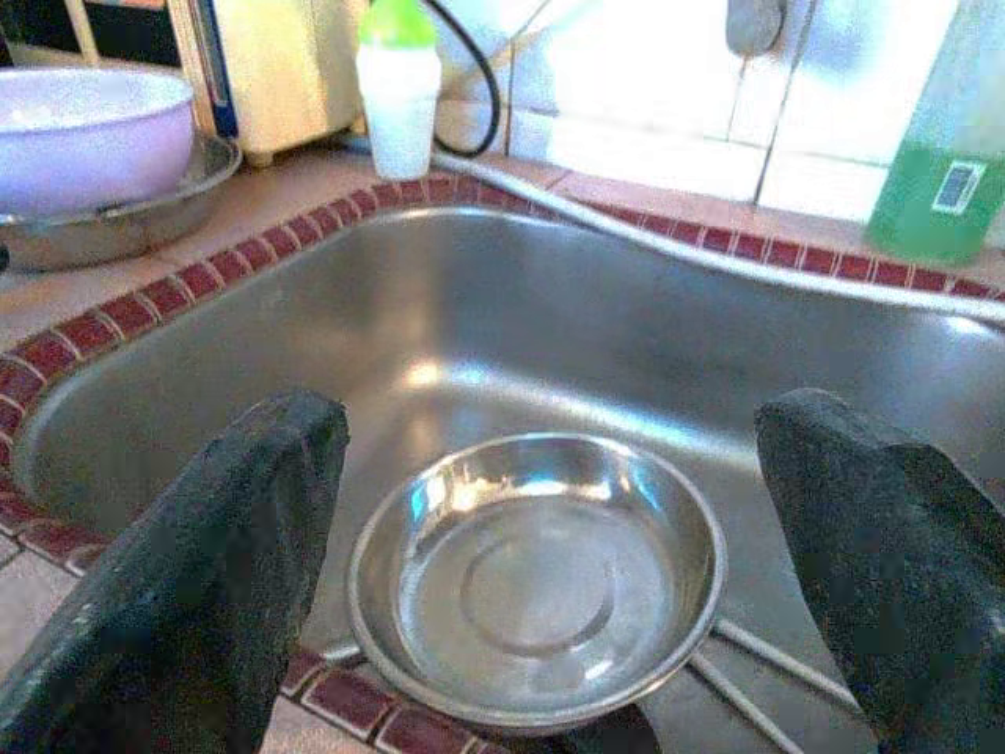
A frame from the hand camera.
Prompt: Which direction, right or left, gets the green cap near [393, 22] over to the small steel dish near [120, 231]?
Response: left

Prompt: Locate the steel bowl near [536, 581] first; is the small steel dish near [120, 231] on its left or right side in the image?
Response: left

Prompt: Imagine someone sliding the green cap near [393, 22] over to the purple bowl near [91, 137]. Right or left, in the image?
Response: left

